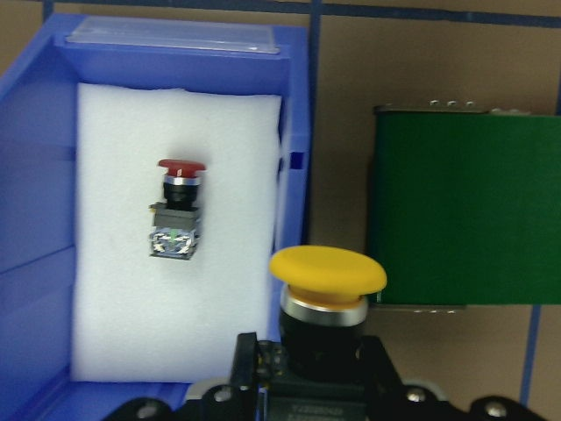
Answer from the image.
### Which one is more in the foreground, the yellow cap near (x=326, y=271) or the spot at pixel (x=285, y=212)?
the yellow cap near (x=326, y=271)

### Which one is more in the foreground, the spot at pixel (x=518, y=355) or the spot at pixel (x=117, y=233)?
the spot at pixel (x=117, y=233)

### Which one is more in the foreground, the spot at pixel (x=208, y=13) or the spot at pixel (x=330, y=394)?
the spot at pixel (x=330, y=394)

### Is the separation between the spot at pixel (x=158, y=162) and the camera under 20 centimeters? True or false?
False

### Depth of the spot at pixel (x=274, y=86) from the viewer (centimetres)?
I'd say 33.6 centimeters.

